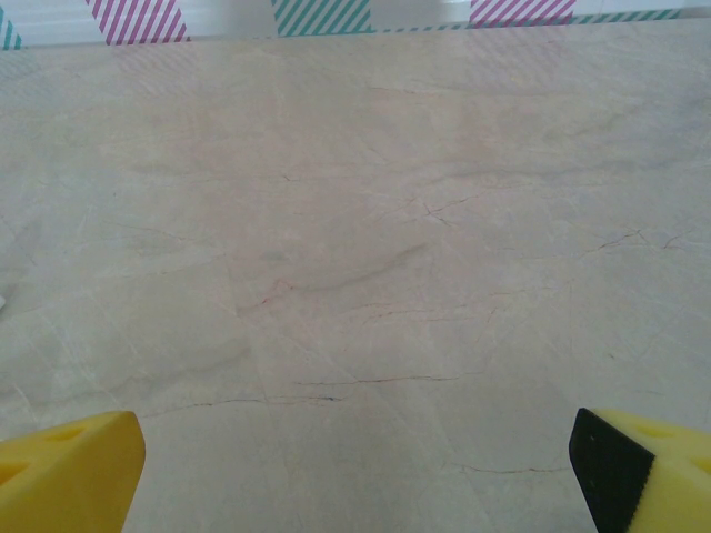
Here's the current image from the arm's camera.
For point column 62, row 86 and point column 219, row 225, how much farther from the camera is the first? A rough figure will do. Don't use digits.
thirteen centimetres

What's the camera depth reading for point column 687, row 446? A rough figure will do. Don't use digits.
seven centimetres

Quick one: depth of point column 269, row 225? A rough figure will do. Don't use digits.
twenty-three centimetres

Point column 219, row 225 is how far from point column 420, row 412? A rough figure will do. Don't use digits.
fourteen centimetres

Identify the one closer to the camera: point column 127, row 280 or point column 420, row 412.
point column 420, row 412

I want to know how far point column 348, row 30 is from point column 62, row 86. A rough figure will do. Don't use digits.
twenty-five centimetres

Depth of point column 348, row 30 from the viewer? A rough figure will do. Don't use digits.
forty centimetres

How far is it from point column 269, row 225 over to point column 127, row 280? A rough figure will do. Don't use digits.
eight centimetres

